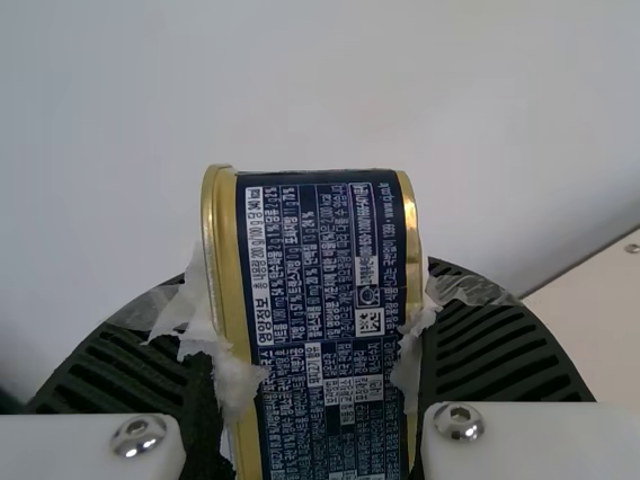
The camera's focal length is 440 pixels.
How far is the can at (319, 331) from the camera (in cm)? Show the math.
Actual size ≈ 4.0 cm
Edges: (231, 343), (405, 321)
Size in the image = √((405 − 231)² + (343 − 321)²) = 175 px
Depth = focal length × actual size ÷ size in the image = 440 × 4.0 ÷ 175 = 10.1 cm
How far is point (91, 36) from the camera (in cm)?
25.6
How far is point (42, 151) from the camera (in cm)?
26.8
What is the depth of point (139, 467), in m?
0.061
